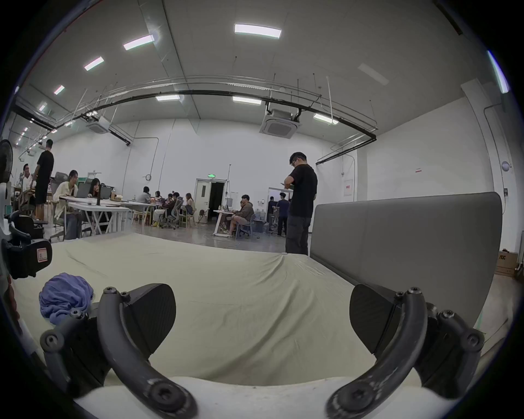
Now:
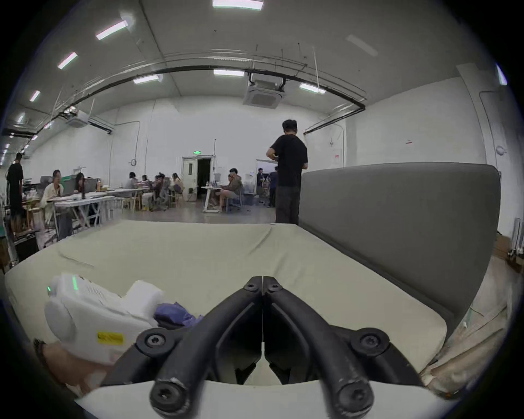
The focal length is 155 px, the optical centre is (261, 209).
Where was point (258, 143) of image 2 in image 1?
[271, 171]
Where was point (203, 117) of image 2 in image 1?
[219, 142]
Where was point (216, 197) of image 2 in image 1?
[226, 222]
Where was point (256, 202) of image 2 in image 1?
[266, 230]
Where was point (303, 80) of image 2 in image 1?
[317, 111]
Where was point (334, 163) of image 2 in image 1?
[345, 194]
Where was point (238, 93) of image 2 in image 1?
[255, 120]
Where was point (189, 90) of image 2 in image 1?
[208, 113]
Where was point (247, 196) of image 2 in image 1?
[257, 223]
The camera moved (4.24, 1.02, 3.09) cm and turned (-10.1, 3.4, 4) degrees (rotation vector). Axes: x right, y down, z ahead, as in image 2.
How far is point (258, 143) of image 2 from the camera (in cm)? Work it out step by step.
Match in image 1: (271, 171)
Lens distortion: small
With the camera's turn undone = (271, 171) rotated by (10.1, -3.4, -4) degrees = (258, 140)
Parallax in y = 140 - 143 = -3 px, too small to triangulate
Estimated depth: about 697.9 cm
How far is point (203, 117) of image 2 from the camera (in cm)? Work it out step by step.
Match in image 1: (219, 142)
Lens distortion: too large to triangulate
Estimated depth: about 621.1 cm
